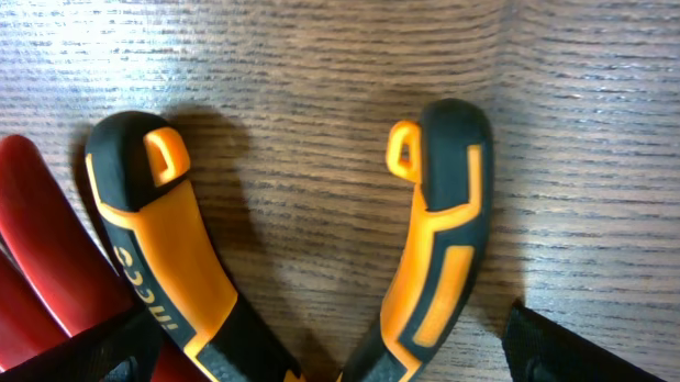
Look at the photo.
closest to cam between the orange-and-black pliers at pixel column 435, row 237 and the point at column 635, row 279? The orange-and-black pliers at pixel column 435, row 237.
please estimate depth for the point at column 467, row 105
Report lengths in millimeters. ~64 mm.
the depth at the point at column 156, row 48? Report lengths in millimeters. ~78 mm.
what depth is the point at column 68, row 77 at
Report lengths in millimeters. ~82 mm.
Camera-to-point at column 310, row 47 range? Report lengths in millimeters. ~75 mm.
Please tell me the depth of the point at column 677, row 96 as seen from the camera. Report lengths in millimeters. ~72 mm.
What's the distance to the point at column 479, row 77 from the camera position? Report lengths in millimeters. ~74 mm.
